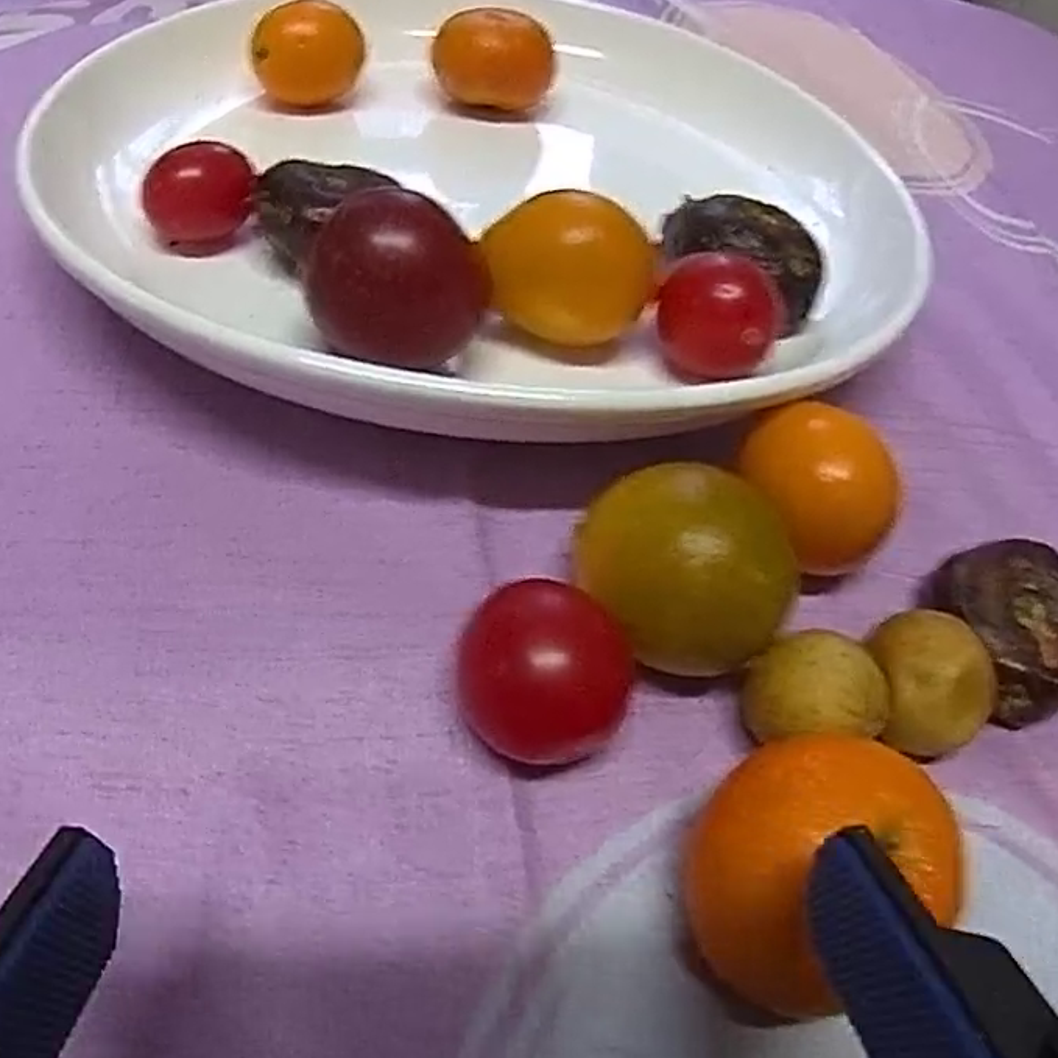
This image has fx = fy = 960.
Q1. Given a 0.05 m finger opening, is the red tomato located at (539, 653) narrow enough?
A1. yes

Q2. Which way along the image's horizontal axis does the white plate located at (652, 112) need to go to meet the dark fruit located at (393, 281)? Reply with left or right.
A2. left

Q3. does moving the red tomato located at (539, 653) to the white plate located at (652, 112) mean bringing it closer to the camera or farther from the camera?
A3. farther

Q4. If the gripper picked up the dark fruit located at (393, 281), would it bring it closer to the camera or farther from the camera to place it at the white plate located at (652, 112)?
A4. farther

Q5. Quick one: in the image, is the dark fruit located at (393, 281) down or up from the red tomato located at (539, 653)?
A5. up

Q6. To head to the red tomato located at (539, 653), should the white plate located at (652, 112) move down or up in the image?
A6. down

